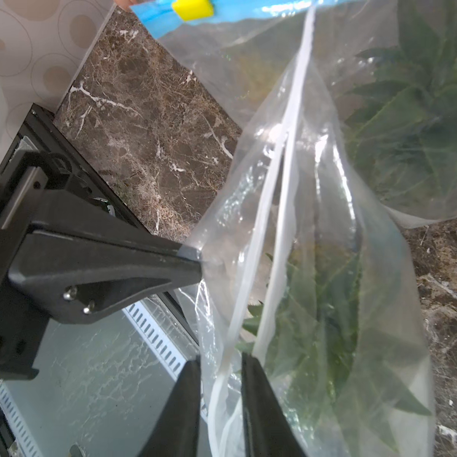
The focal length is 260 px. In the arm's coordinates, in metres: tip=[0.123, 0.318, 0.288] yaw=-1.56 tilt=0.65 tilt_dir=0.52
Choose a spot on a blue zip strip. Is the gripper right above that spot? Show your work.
Blue zip strip: at (157, 15)
Going straight down, the gripper lands at: (291, 285)
Gap right in the picture ≈ -0.024 m
Gap up in the picture ≈ 0.131 m
Picture right, in the arm's axes = (cos(yaw), sin(yaw)) = (cos(-1.56), sin(-1.56)) = (0.011, -1.000)
Picture up, in the arm's axes = (-sin(yaw), cos(yaw)) = (1.000, 0.011)
Move = gap right × picture right + gap up × picture up = -0.024 × (0.011, -1.000) + 0.131 × (1.000, 0.011) = (0.131, 0.025) m
Goal = tip + move = (0.123, 0.318) + (0.131, 0.025) = (0.254, 0.343) m
Distance to move = √(0.131² + 0.025²) = 0.133 m
Lined up (within 0.02 m)? 0.133 ≥ 0.02, so no
